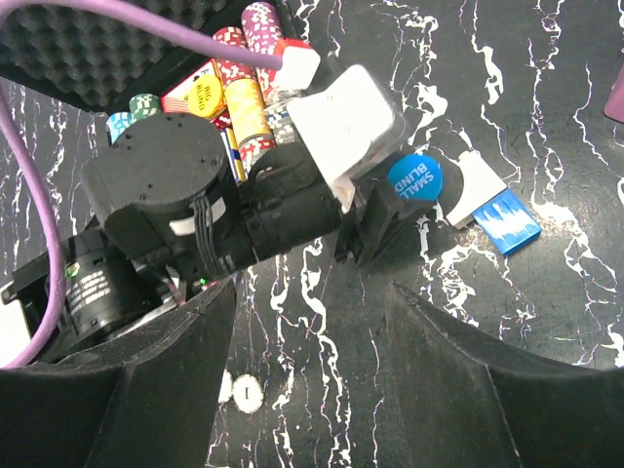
In terms of distance to the camera, which is greater: pixel (482, 172) or pixel (240, 205)? pixel (482, 172)
In terms of distance to the camera, which is greater: pixel (95, 21) or pixel (321, 143)? pixel (95, 21)
In terms of distance to the camera, which is greater: pixel (184, 259) or pixel (183, 214)? pixel (184, 259)
How far is pixel (183, 214) to pixel (184, 259), in inches? Digits only. 2.2
depth from camera for pixel (253, 149)
Use inches. Digits only. 14.9
In three-dimensional space, how far apart are pixel (321, 143) and pixel (253, 149), in inches? Digits only. 7.9
Taking depth into account, what's the distance between pixel (482, 172) and pixel (240, 205), in inches? Digits only. 7.3
